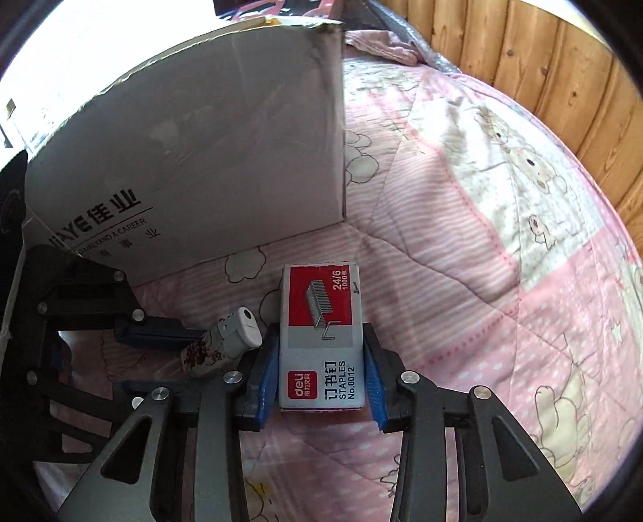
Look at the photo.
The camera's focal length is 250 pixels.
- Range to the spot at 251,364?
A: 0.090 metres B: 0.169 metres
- A
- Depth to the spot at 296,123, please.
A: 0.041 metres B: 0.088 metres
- B
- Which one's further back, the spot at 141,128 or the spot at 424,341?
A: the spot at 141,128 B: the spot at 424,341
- B
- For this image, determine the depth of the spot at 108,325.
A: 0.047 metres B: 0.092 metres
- B
